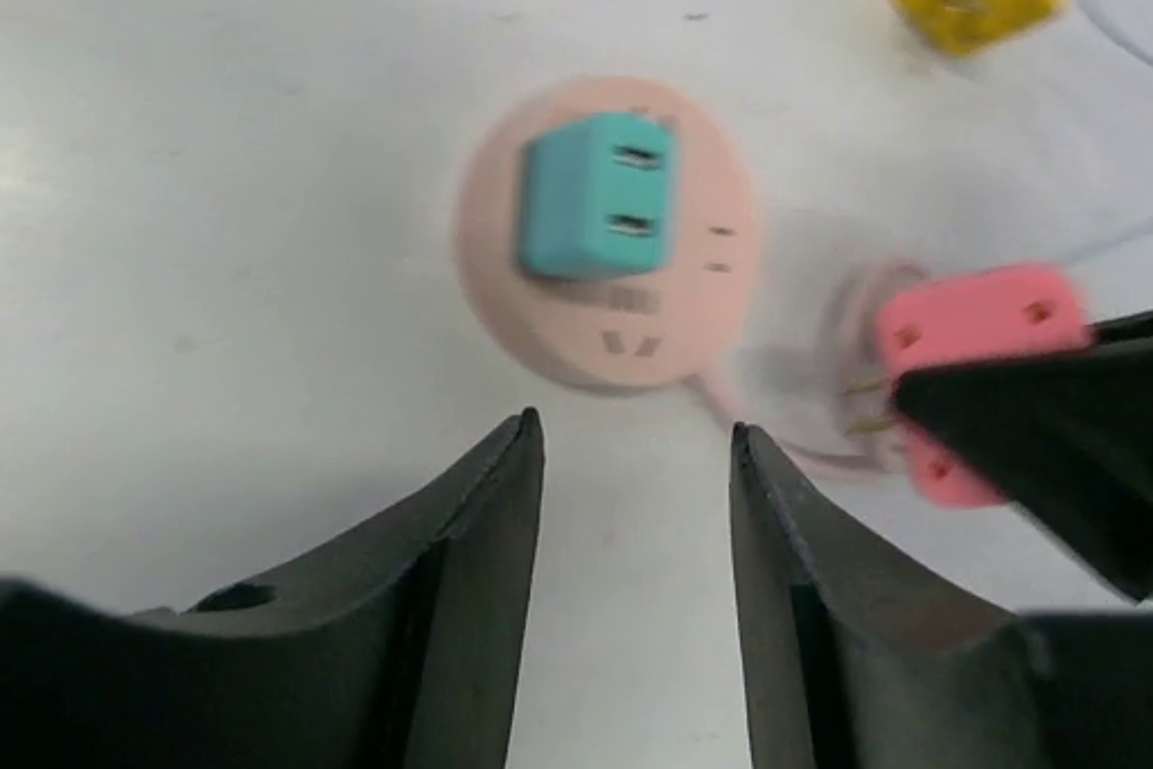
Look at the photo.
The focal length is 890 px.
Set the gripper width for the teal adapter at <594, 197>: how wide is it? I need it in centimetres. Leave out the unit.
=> 4.3
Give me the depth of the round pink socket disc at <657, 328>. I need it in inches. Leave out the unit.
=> 11.4
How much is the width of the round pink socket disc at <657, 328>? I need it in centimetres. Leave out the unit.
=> 10.5
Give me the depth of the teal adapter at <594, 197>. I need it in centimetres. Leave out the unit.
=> 22.3
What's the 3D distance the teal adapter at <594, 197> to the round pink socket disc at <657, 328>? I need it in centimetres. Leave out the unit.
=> 7.5
